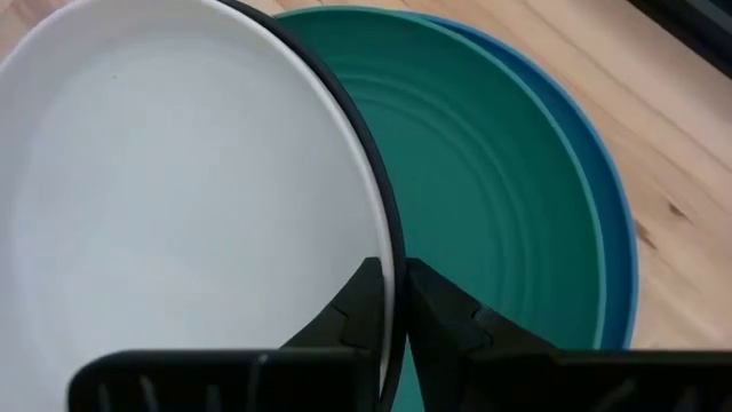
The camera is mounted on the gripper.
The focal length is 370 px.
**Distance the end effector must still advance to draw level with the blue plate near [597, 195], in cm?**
6.9 centimeters ahead.

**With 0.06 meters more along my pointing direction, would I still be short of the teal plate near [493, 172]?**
Yes.

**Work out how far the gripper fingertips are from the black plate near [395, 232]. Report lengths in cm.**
My estimate: 1.1 centimeters.

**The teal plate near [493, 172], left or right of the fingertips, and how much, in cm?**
I'd say 5.7 centimeters to the right.

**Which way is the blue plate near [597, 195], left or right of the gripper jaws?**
That's right.

